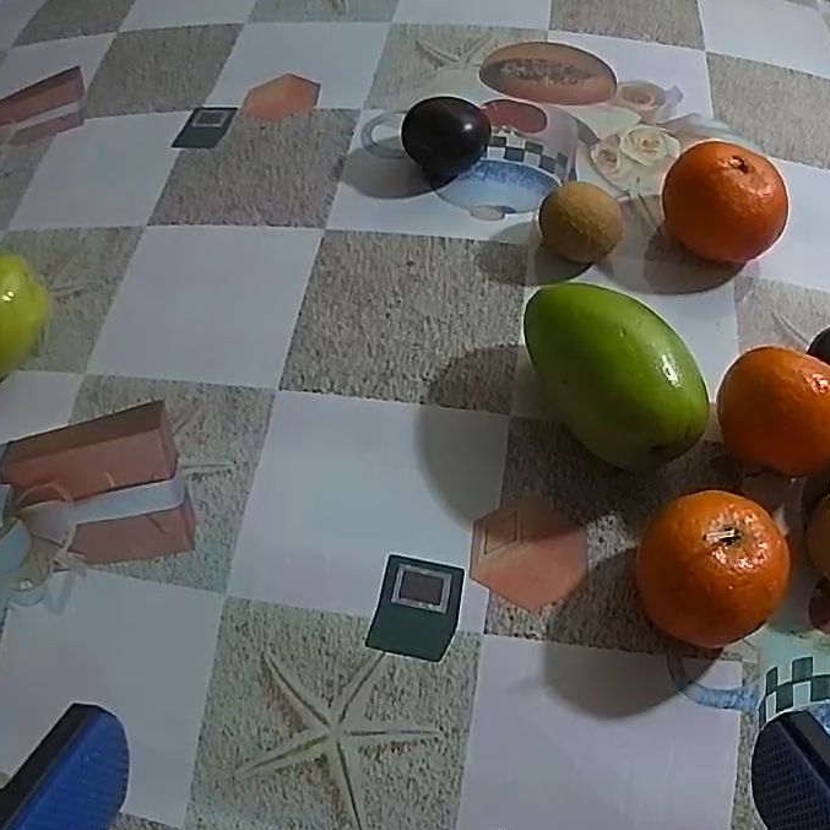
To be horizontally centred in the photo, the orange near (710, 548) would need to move left.
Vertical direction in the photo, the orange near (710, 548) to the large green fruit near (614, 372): up.
